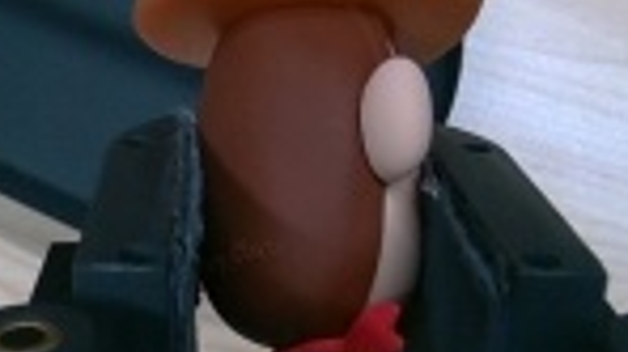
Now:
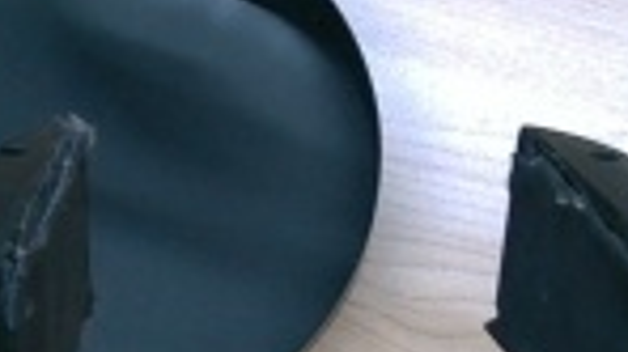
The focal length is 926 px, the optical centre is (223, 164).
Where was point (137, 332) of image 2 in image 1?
hidden
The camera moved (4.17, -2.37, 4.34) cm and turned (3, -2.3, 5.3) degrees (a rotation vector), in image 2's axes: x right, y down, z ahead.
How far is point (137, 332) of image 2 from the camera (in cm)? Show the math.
In image 1: hidden, so can't triangulate
Estimated depth ~ 26.9 cm
